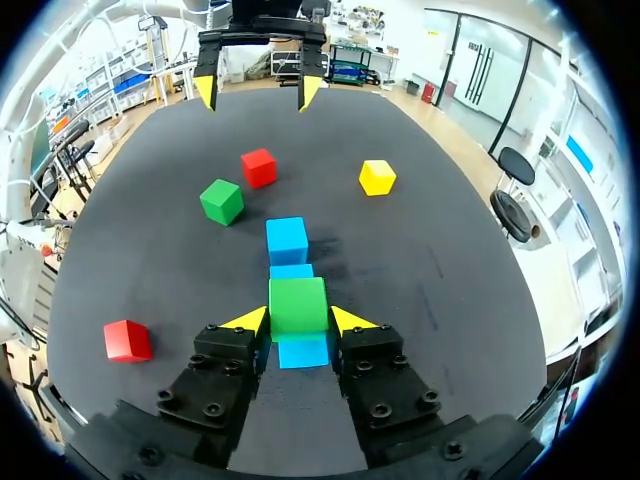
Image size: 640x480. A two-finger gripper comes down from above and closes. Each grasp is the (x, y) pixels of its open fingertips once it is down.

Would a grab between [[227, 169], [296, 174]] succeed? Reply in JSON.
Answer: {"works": true}

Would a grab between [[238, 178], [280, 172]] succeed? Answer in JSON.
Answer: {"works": true}

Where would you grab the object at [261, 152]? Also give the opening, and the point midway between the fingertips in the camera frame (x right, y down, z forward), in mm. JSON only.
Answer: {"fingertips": [[238, 181], [278, 166]], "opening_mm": 53, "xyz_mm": [-56, -69, 237]}

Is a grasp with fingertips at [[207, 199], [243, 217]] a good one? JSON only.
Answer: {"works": true}

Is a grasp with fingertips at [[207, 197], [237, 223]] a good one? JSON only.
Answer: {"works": true}

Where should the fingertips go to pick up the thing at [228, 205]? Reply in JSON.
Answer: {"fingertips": [[191, 204], [262, 208]]}

